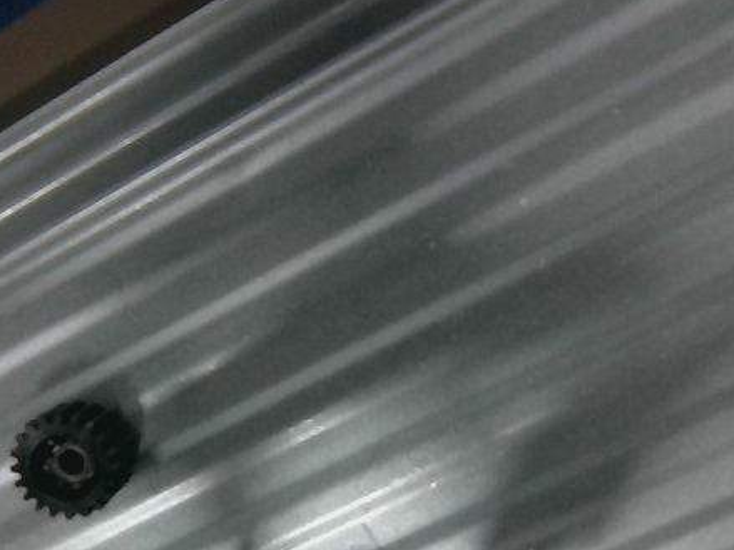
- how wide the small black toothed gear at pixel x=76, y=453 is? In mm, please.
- around 21 mm
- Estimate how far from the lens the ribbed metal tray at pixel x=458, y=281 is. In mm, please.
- around 148 mm
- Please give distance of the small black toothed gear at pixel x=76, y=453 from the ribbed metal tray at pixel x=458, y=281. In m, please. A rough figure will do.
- around 0.08 m
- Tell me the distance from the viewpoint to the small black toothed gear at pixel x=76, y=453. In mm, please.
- around 151 mm
